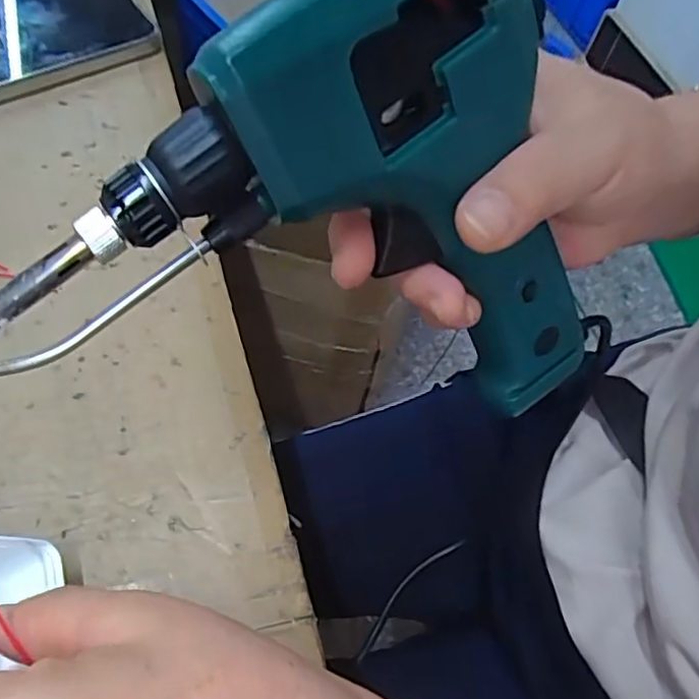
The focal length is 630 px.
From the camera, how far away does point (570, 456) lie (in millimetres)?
349

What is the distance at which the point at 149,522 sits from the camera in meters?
0.216

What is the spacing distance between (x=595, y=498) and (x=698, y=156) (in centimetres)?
16.2

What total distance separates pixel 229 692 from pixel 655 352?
0.342 meters

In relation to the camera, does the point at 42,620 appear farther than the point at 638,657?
No

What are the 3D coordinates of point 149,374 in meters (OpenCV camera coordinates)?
(-0.083, 0.011, 0.253)

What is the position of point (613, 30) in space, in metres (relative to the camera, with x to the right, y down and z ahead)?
(0.660, -0.798, 1.840)

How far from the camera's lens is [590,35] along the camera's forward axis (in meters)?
1.865

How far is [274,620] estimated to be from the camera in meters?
0.202

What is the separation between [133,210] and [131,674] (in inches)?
4.30

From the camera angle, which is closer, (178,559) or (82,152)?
(178,559)

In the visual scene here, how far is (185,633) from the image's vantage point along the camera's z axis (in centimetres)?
13.6

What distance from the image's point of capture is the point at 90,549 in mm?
207

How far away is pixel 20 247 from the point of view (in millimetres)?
283

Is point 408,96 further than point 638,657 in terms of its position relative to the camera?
No

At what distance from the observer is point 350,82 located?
0.172m

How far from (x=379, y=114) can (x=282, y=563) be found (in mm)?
145

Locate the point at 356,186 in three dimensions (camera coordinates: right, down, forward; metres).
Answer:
(0.001, -0.044, 0.185)

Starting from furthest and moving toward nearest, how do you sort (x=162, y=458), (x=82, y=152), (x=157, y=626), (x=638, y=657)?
(x=82, y=152) > (x=638, y=657) > (x=162, y=458) > (x=157, y=626)

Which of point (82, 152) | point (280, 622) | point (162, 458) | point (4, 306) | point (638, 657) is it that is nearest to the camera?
point (4, 306)

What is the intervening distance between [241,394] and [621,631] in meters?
0.209

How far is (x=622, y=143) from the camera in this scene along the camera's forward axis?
0.682ft

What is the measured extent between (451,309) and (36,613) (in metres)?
0.151
